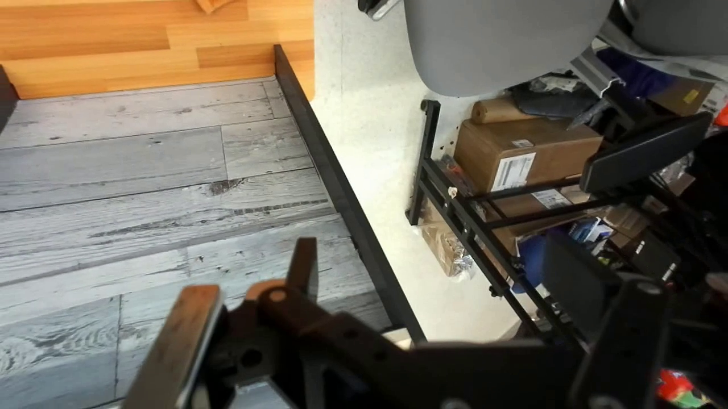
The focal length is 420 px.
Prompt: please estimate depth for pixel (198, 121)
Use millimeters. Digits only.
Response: 514

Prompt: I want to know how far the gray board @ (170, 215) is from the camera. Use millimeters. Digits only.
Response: 394

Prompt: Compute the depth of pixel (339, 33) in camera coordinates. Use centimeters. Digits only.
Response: 115.2

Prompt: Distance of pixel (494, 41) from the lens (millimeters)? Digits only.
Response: 744

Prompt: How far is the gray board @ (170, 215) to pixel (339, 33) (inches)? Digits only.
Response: 35.7

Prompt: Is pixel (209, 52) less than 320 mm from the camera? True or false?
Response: False.

